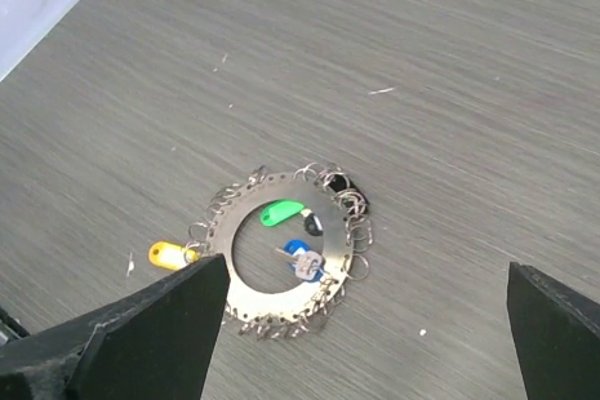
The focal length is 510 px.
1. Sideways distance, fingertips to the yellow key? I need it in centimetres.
Left by 18.3 cm
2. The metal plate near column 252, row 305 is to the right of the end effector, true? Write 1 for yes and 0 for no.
0
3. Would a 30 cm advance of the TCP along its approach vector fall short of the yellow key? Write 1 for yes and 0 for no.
0
